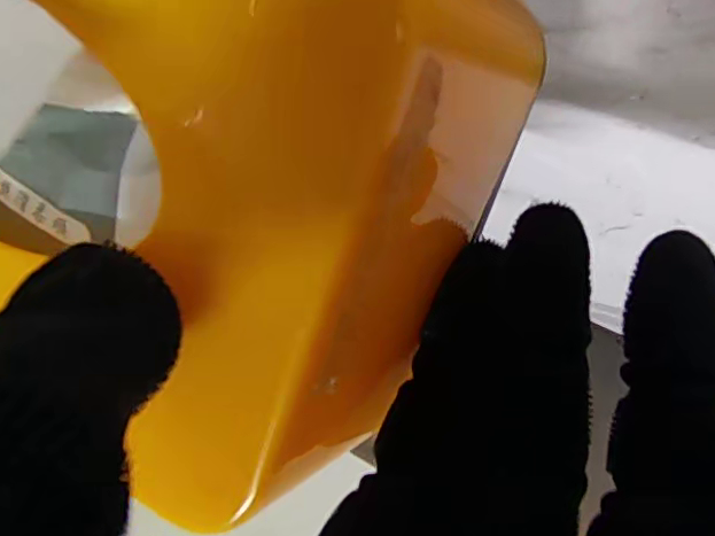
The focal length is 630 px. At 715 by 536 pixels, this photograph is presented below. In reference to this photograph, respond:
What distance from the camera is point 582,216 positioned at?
26.6 centimetres

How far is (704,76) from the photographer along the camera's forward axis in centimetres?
13.8

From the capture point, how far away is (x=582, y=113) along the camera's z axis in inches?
7.34

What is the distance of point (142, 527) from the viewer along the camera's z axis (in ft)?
1.854

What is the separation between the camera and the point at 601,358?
468 millimetres

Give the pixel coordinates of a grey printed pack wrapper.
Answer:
(54, 184)

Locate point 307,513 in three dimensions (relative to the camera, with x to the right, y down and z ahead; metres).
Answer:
(-0.038, 0.197, 0.515)

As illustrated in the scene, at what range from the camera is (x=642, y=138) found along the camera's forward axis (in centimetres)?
17.9

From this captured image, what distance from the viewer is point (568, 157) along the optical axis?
22.1 cm

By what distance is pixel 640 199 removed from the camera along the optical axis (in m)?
0.217

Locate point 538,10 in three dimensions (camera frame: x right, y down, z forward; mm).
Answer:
(46, -65, 153)

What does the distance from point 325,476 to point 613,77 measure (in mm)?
434
